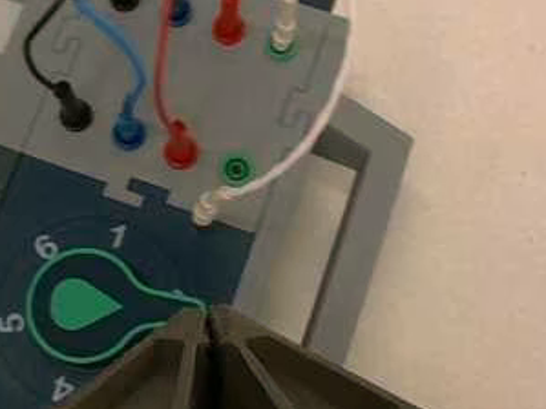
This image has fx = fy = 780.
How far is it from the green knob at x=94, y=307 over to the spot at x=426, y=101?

20.9 cm

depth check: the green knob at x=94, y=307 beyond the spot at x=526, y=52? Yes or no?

No

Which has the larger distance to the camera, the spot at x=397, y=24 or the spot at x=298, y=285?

The spot at x=397, y=24, I'd say.

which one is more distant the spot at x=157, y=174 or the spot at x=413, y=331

That would be the spot at x=413, y=331.

